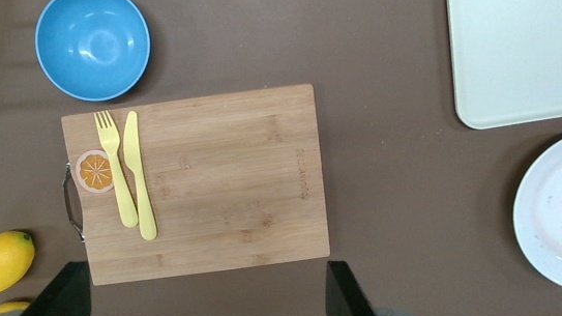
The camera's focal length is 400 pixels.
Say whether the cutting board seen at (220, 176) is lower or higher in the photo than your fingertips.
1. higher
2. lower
1. higher

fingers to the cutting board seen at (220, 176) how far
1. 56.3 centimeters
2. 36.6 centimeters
2. 36.6 centimeters

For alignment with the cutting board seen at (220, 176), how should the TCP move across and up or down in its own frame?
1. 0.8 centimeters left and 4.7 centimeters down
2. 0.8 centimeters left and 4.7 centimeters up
1. 0.8 centimeters left and 4.7 centimeters down

